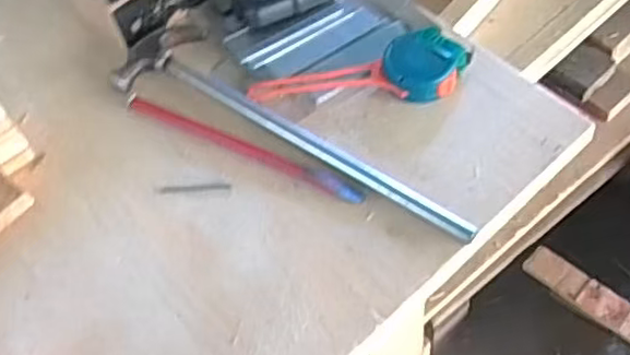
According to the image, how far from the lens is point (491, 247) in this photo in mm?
1036

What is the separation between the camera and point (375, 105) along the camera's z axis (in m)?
0.636

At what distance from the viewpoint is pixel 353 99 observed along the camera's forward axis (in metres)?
0.643

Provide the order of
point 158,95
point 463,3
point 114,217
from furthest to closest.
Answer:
point 463,3 → point 158,95 → point 114,217

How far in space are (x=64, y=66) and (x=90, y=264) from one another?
0.229 m

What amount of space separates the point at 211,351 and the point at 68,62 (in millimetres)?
344

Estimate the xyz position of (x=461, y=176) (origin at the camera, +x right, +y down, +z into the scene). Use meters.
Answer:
(0.121, -0.001, 0.588)

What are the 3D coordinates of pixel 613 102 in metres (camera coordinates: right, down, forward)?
(0.478, -0.121, 1.132)

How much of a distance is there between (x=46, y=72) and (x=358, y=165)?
332mm

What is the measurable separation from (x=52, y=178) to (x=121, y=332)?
0.549 feet

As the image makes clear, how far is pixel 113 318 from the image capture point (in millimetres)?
551

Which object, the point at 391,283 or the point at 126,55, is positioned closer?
the point at 391,283

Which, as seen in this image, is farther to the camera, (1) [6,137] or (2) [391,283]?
(1) [6,137]

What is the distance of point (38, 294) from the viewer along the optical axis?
0.569 meters

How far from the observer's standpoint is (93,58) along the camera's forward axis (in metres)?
0.704

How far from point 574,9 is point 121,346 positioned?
82.5cm

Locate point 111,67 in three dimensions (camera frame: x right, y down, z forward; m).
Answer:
(-0.196, -0.106, 0.695)

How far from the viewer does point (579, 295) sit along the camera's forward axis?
1014mm

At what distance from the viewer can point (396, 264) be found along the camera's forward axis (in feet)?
1.790

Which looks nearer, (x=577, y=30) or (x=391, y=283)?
(x=391, y=283)

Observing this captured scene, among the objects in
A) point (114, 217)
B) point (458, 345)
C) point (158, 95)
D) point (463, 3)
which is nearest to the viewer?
point (114, 217)

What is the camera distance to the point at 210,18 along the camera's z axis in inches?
28.18

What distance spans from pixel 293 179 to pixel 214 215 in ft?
0.233
